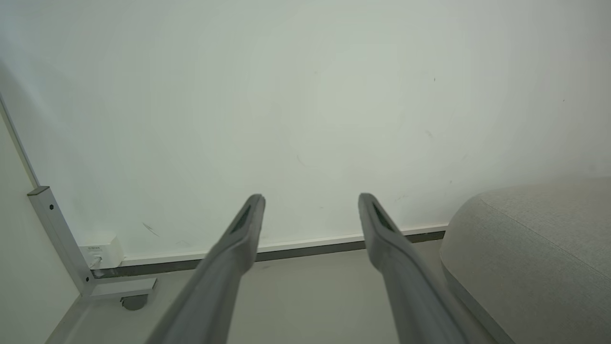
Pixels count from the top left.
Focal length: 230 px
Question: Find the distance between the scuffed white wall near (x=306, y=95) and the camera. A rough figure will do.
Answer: Close to 63 cm.

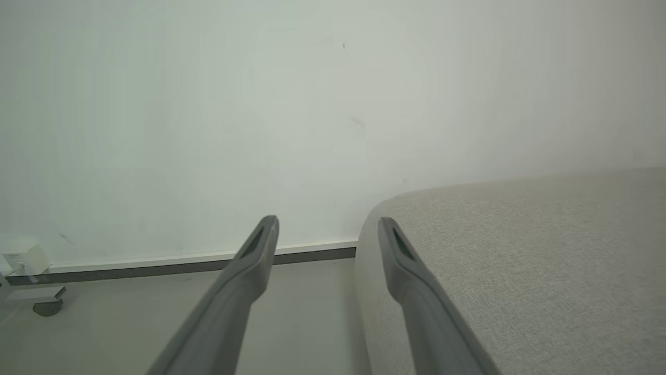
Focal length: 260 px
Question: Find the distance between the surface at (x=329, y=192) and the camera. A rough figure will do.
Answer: Close to 72 cm.

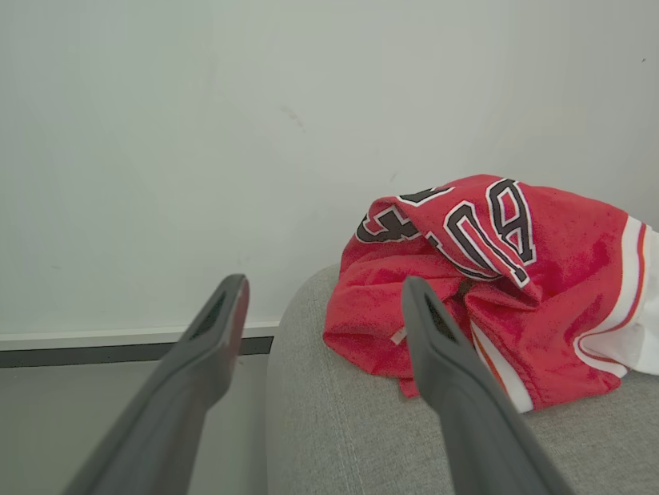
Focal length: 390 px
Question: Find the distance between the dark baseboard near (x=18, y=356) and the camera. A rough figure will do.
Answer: Close to 63 cm.

